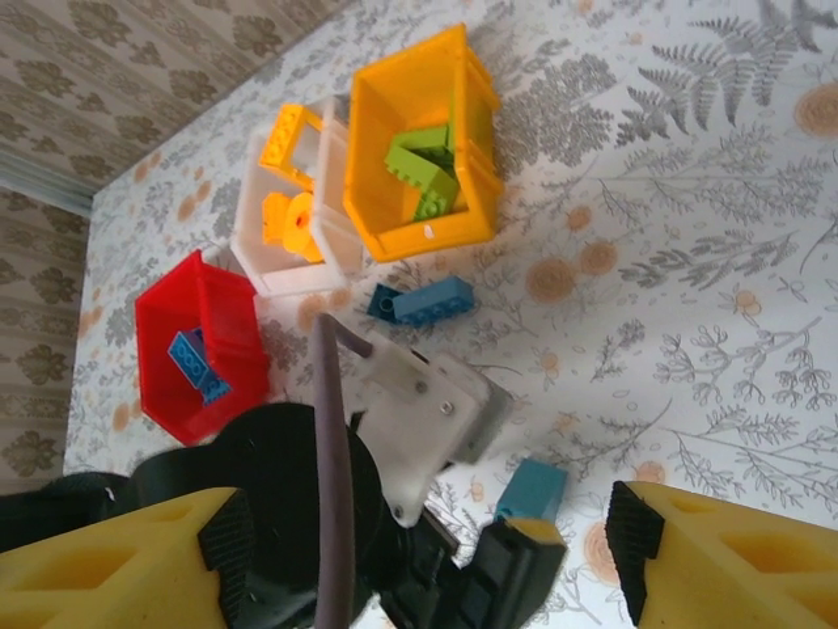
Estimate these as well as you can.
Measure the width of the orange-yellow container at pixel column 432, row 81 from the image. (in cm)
I'd say 13.0 cm.
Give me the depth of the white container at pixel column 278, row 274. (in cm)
The white container at pixel column 278, row 274 sits about 52.2 cm away.
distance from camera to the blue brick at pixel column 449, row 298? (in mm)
422 mm or so.
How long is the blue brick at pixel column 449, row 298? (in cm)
7.0 cm end to end.
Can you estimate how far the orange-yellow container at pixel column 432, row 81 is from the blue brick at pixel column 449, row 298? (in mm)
They're about 214 mm apart.
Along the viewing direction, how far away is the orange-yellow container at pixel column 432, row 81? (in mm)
Maybe 480 mm.
